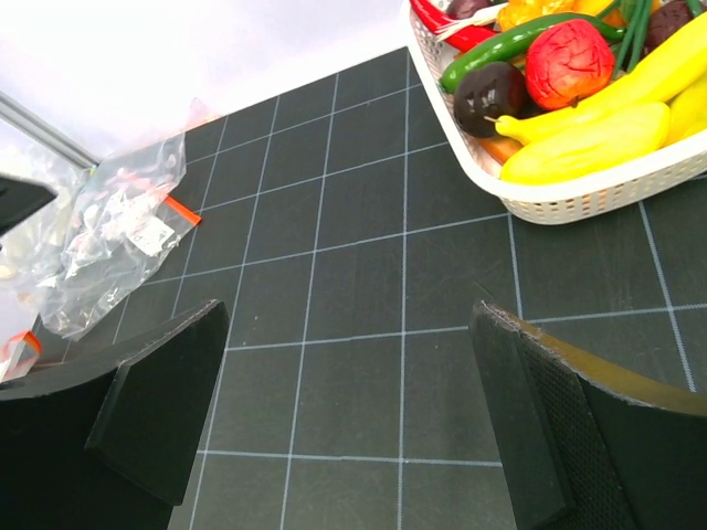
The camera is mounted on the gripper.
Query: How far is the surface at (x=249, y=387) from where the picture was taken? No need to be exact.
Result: 45 cm
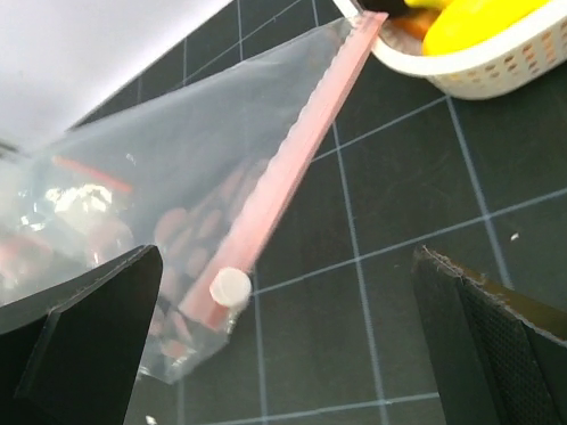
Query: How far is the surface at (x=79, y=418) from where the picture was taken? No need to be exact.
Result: 10 cm
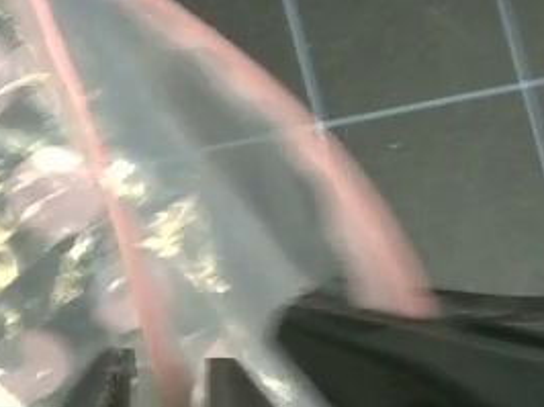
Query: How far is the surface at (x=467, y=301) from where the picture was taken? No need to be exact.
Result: 13 cm
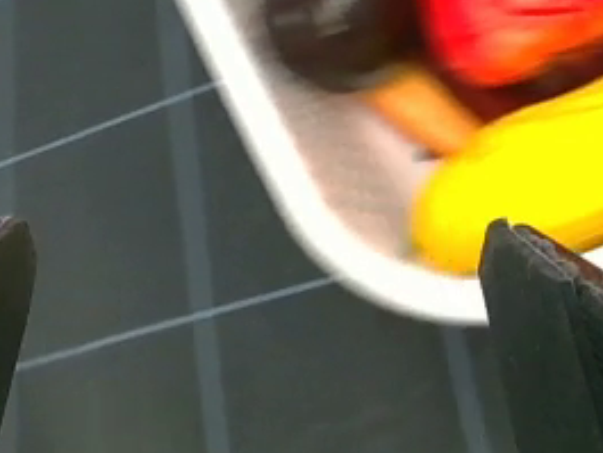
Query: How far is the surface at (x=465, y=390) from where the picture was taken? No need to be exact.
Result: 33 cm
